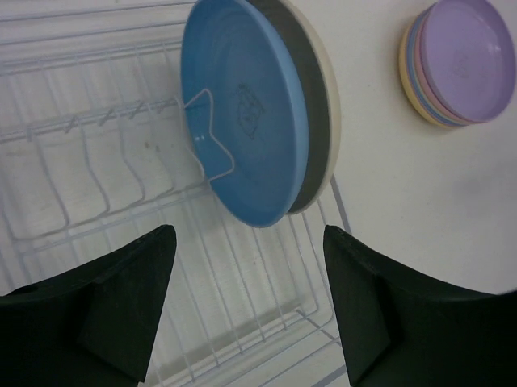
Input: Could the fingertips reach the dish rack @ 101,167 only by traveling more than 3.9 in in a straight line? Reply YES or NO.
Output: YES
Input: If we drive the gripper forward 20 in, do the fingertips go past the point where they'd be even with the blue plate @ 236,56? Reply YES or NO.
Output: YES
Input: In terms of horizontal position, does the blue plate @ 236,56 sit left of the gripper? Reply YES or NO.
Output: YES
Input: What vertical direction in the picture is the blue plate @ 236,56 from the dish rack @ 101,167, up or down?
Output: up
